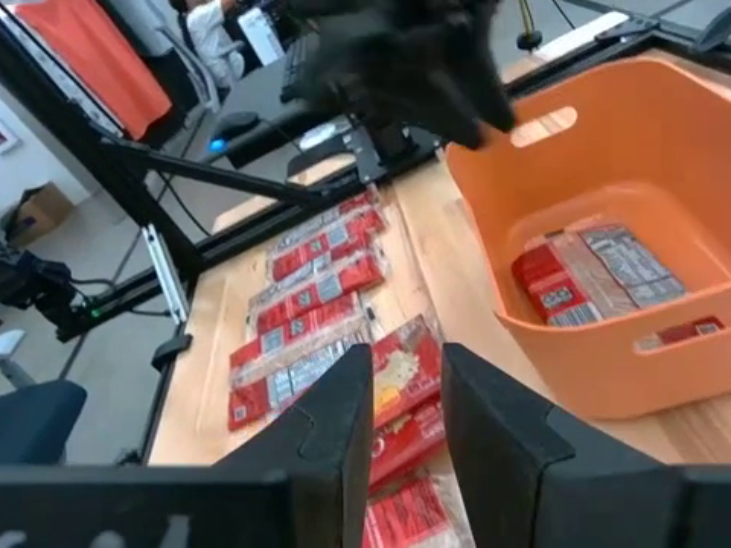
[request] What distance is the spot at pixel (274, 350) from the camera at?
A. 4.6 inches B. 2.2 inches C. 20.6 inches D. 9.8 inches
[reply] C.
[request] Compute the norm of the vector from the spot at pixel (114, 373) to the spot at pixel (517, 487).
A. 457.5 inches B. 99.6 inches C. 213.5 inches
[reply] B.
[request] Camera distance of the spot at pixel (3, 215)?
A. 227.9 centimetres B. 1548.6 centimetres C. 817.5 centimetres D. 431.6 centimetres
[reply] D.
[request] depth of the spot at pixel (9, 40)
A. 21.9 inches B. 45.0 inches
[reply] A.
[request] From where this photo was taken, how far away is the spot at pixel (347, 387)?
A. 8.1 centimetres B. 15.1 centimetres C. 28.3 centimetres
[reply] A.
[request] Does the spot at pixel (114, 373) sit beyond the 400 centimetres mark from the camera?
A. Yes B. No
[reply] B.
